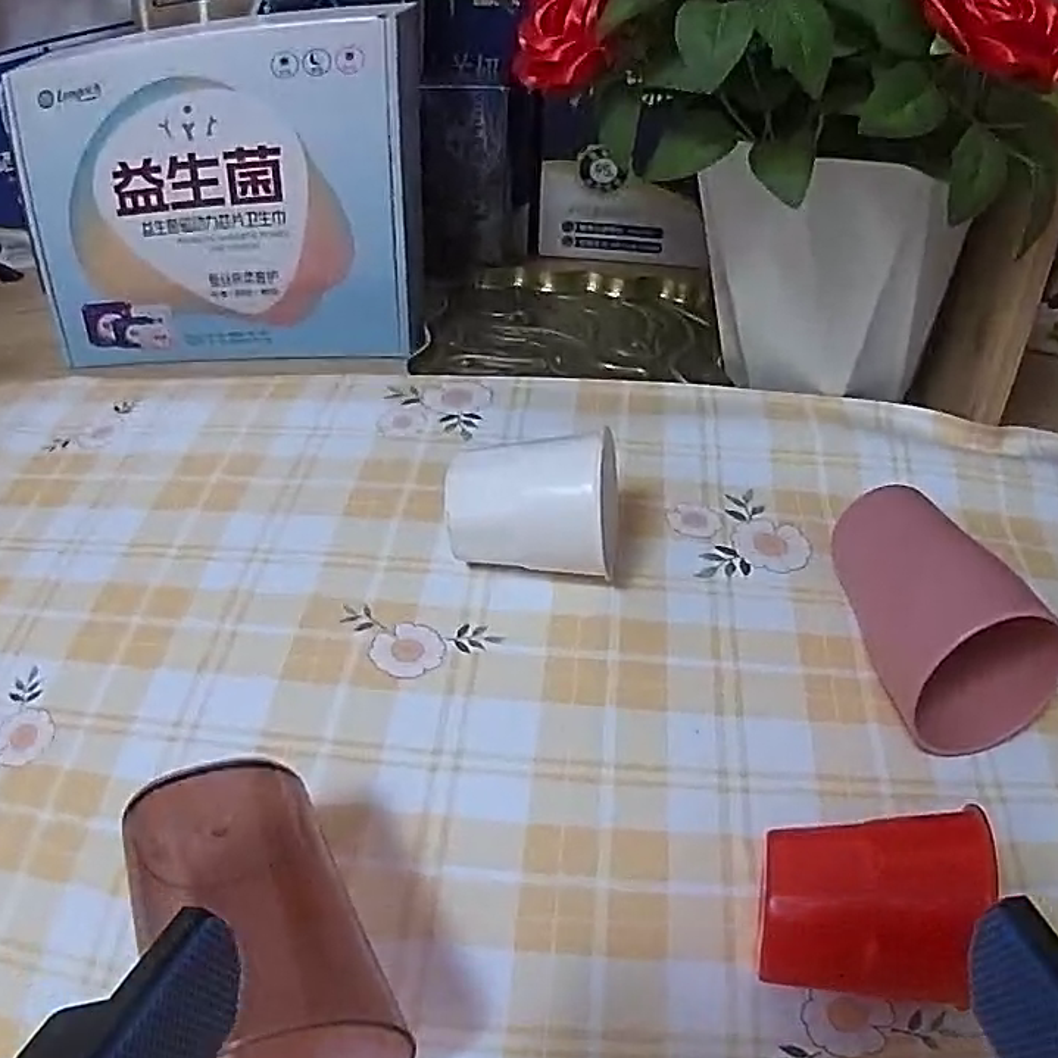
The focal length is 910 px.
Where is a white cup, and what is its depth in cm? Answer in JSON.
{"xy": [518, 503], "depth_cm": 36.1}
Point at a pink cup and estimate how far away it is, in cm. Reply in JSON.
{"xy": [985, 676], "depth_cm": 35.3}
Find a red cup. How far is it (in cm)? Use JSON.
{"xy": [870, 908], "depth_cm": 23.9}
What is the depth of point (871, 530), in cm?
36.5
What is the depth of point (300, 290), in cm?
54.0
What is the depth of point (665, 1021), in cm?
26.4
